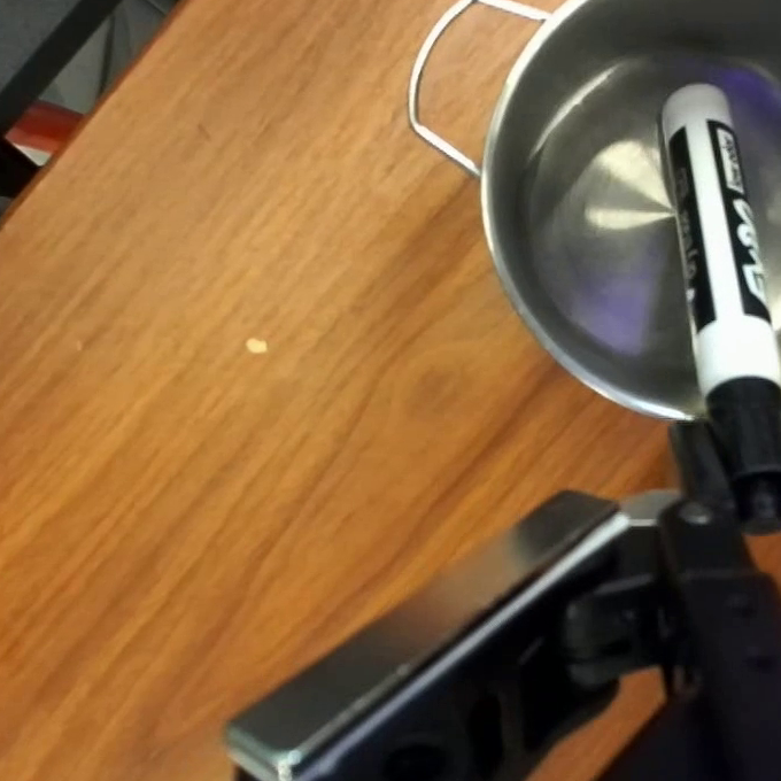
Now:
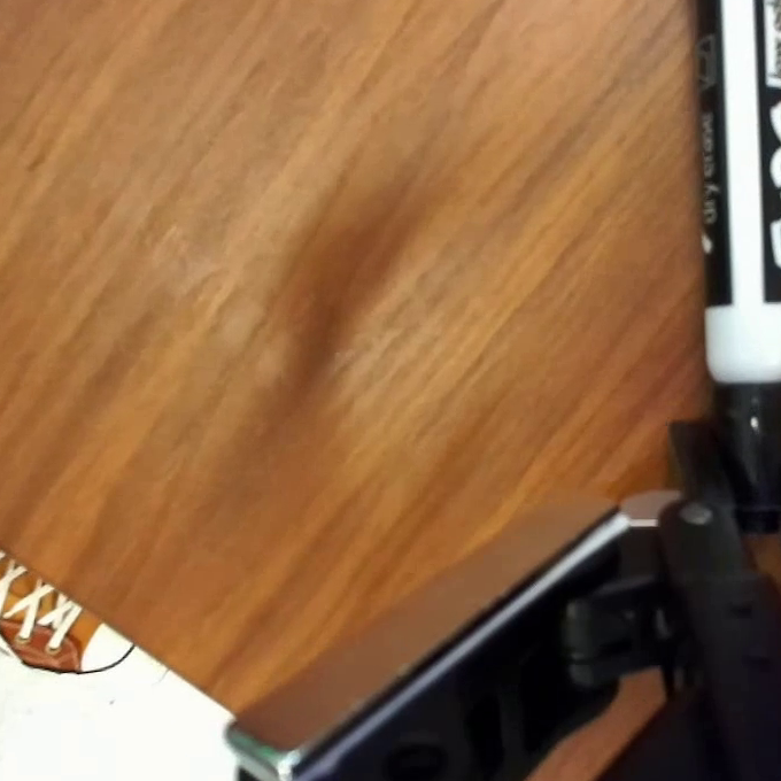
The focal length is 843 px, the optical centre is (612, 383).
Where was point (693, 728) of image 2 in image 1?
on the gripper
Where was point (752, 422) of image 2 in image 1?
moved
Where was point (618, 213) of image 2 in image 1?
hidden
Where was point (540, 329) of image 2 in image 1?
hidden
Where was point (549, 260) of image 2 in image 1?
hidden
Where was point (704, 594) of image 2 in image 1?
on the gripper
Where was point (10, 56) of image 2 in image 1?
out of view
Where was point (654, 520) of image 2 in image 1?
on the gripper
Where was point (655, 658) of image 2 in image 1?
on the gripper
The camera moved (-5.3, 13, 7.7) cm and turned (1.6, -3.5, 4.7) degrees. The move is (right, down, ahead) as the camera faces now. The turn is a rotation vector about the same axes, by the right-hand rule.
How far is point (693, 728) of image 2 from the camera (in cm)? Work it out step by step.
Match in image 1: it moves with the camera, so can't triangulate
Estimated depth ≈ 8.7 cm
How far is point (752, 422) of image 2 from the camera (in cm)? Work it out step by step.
Match in image 1: it moved, so can't triangulate
Estimated depth ≈ 15.6 cm
